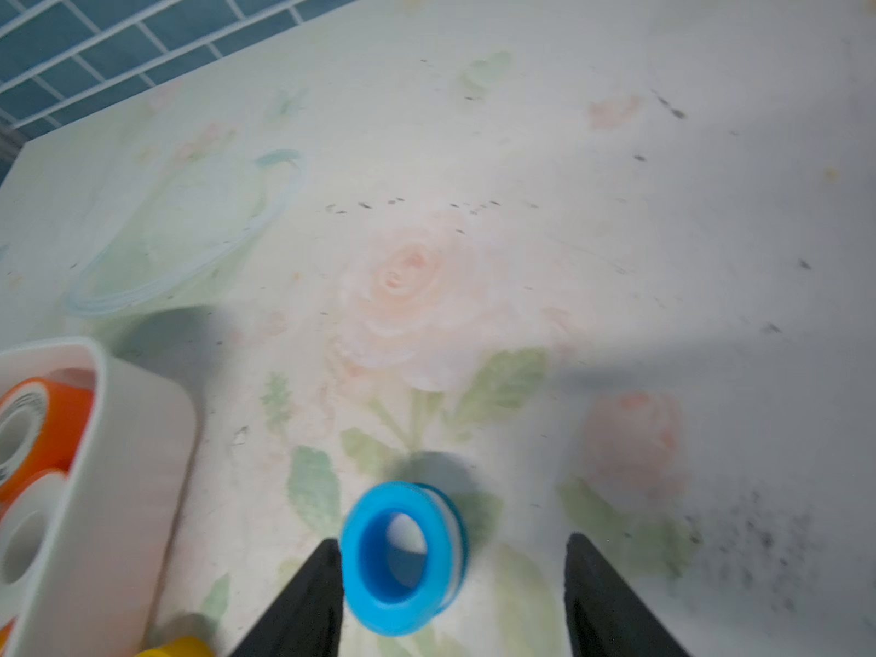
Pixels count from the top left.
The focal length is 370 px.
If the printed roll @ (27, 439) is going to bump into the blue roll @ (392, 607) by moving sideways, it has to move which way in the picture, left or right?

right

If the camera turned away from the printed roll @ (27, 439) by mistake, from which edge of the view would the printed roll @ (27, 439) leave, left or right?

left

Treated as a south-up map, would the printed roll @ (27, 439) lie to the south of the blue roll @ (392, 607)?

yes

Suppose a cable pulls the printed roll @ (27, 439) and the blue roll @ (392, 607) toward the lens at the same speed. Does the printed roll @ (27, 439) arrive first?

no

